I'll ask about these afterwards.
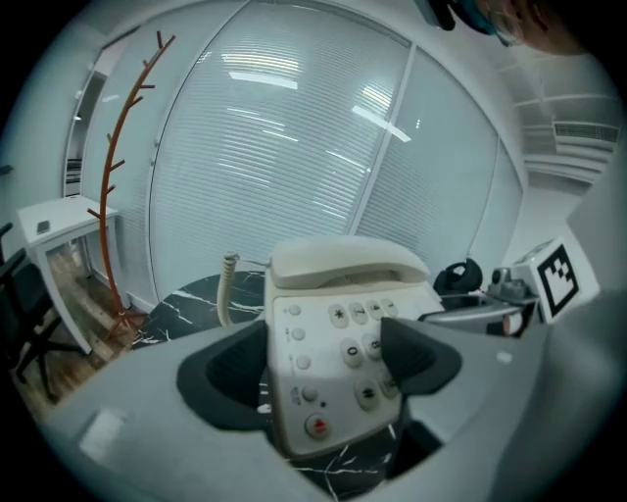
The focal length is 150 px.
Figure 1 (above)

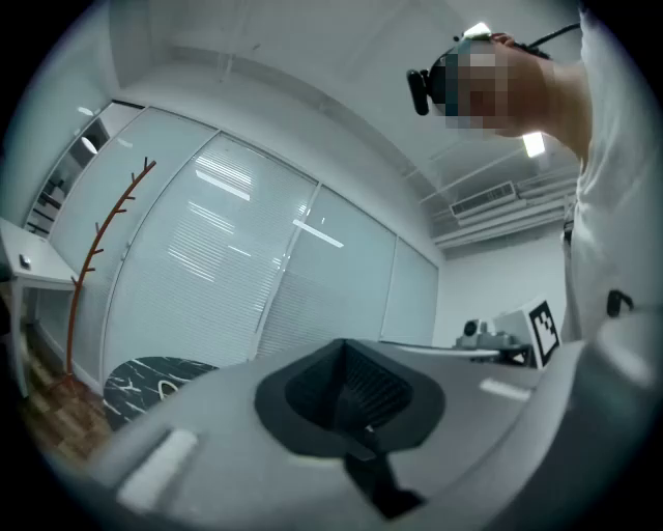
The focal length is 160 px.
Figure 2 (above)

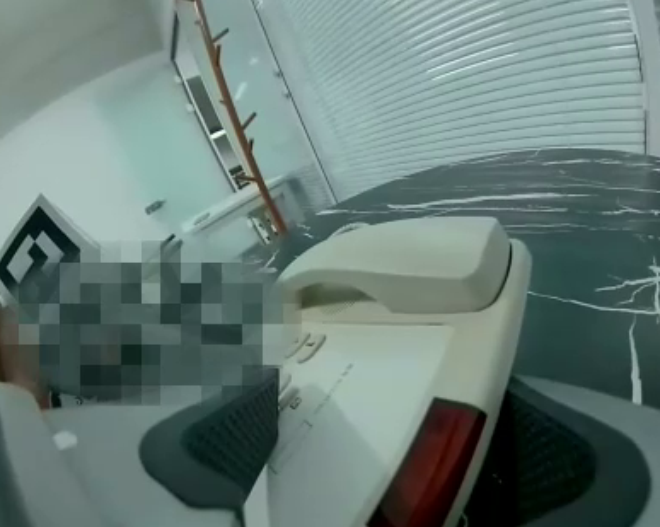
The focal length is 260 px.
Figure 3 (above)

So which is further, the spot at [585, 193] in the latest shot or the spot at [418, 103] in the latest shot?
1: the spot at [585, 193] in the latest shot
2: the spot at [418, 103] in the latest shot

2: the spot at [418, 103] in the latest shot

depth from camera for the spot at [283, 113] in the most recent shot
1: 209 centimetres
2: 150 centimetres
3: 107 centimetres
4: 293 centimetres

3: 107 centimetres

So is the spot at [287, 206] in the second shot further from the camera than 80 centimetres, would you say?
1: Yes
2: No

1: Yes

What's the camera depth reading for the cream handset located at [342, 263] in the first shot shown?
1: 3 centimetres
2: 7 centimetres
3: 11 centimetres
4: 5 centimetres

3: 11 centimetres

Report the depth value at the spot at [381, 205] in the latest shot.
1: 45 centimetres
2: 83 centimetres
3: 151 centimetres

1: 45 centimetres

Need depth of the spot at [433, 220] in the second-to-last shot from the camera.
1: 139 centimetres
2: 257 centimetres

2: 257 centimetres

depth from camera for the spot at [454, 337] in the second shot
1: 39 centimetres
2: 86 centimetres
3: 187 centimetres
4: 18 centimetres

3: 187 centimetres

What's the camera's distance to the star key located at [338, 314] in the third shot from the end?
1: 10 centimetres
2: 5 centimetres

1: 10 centimetres

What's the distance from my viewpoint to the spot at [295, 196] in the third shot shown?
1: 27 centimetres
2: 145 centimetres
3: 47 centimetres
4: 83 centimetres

2: 145 centimetres

